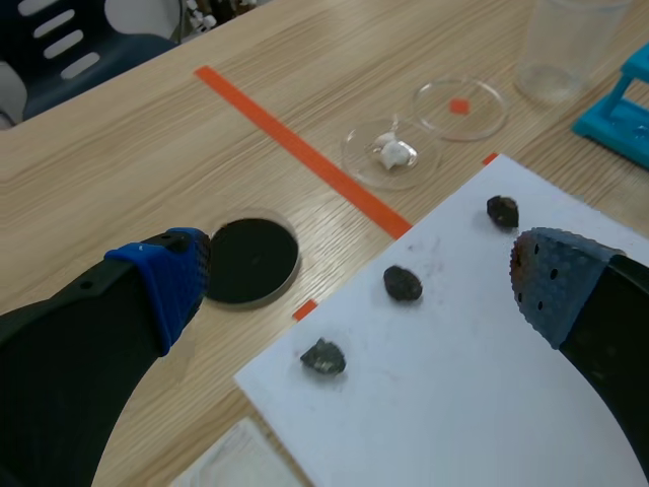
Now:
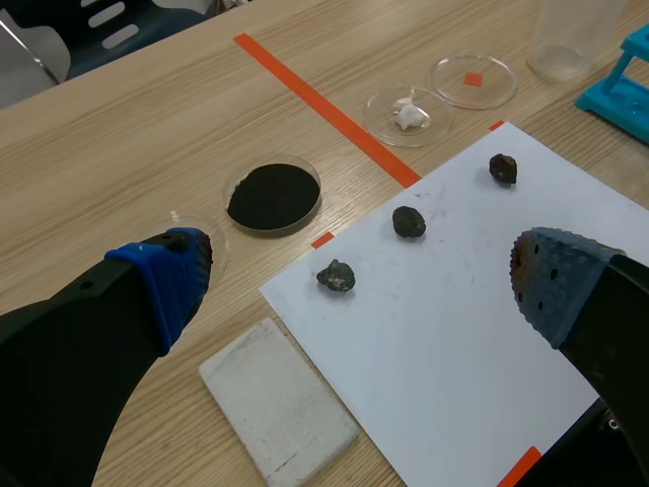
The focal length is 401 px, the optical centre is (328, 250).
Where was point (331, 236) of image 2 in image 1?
[314, 305]
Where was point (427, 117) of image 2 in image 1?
[413, 153]
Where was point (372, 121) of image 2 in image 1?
[352, 160]
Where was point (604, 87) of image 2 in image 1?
[603, 111]
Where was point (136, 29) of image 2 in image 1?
[97, 58]
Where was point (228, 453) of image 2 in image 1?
out of view
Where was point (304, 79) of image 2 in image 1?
[274, 115]
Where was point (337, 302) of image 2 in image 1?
[326, 388]
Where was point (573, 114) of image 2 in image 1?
[571, 141]
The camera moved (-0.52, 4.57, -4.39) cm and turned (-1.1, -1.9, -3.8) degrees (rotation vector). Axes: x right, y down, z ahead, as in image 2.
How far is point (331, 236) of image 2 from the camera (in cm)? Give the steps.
In image 1: (314, 305)
Lens distortion: small
Corrected for the turn = (314, 305) rotated by (1.1, 1.9, 3.8) degrees = (324, 297)
Shift in y = 297 − 236 = 61 px
Pixels from centre = 297 − 250 = 47 px
Depth = (focal length × move down − pixels from centre × move ahead) / shift = (401 × 4.57 − 47 × (-4.39)) / 61 = (1832.57 − (-206.33)) / 61 = 2038.9 / 61 = 33.4 cm
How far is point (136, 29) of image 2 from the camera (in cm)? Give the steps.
In image 1: (97, 58)
Lens distortion: small
Corrected for the turn = (97, 58) rotated by (1.1, 1.9, 3.8) degrees = (126, 38)
Shift in x = 126 − 136 = -10 px
Pixels from centre = 126 − 328 = -202 px
Depth = (focal length × move right − pixels from centre × move ahead) / shift = (401 × (-0.52) − (-202) × (-4.39)) / (-10) = (-208.52 − 886.78) / (-10) = -1095.3 / (-10) = 109.5 cm
